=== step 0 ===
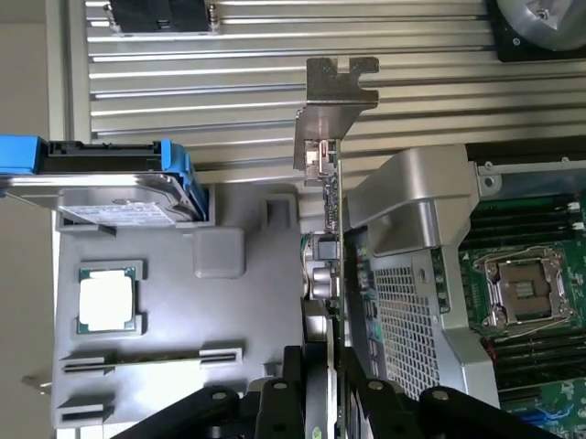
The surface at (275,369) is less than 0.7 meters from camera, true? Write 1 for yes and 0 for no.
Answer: 1
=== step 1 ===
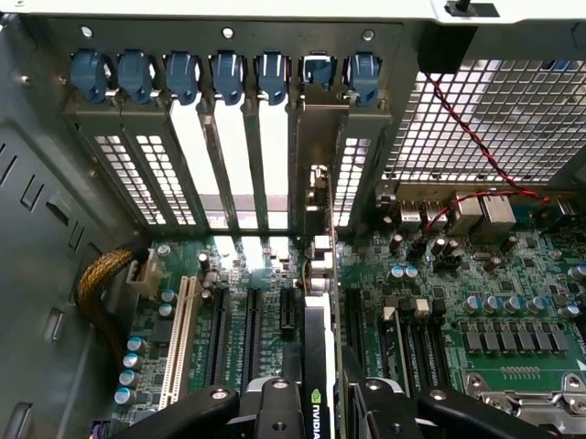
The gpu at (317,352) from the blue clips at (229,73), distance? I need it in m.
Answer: About 0.122 meters.
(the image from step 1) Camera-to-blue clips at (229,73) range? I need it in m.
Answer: About 0.155 meters from the camera.
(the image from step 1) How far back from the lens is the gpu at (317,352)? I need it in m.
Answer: Approximately 0.140 meters.
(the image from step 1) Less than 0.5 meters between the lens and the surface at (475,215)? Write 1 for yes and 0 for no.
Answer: 1
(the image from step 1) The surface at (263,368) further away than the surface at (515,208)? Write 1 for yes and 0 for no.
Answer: 0
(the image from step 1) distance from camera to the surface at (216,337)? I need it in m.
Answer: It's roughly 0.217 meters from the lens.
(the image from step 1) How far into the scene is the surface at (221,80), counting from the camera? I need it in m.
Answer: Estimated at 0.156 meters.
